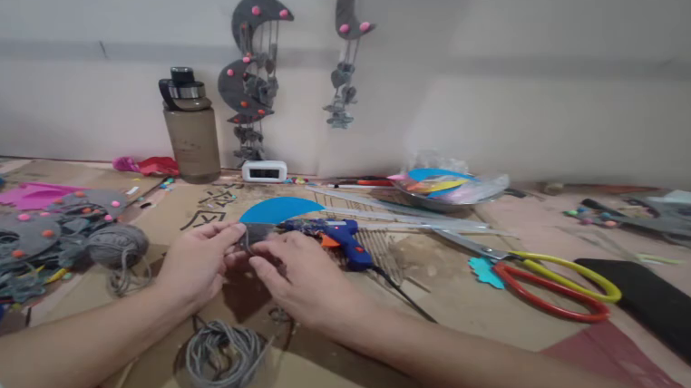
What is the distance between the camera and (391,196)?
0.56m

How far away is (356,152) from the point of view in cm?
56.5

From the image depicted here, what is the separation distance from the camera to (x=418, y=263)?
1.284 feet

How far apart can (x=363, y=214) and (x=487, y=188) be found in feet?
0.63

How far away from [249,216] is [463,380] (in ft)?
0.79

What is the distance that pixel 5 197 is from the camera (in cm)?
34.5

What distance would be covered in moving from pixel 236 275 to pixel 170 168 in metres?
0.36

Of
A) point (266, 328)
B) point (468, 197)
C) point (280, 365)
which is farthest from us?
point (468, 197)

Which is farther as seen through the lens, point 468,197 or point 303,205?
point 468,197

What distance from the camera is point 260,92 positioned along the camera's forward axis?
1.365ft

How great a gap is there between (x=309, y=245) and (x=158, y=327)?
0.16 meters

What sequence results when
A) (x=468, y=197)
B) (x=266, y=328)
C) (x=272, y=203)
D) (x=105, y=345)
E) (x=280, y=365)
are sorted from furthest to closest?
(x=468, y=197)
(x=272, y=203)
(x=266, y=328)
(x=280, y=365)
(x=105, y=345)

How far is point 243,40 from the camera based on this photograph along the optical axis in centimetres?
39.1

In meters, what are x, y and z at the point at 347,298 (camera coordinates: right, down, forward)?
(0.000, 0.113, 0.237)

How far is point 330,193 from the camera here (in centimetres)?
53.2

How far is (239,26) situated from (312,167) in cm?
32.1

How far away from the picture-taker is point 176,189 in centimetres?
46.4

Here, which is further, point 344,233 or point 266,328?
point 344,233

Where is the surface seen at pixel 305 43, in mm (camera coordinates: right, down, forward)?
(-61, -293, 431)

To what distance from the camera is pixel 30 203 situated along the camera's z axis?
343 millimetres

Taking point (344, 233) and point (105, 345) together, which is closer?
point (105, 345)

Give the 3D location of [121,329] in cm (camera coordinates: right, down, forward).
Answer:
(-16.2, 13.3, 17.3)

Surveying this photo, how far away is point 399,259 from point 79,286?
377 mm
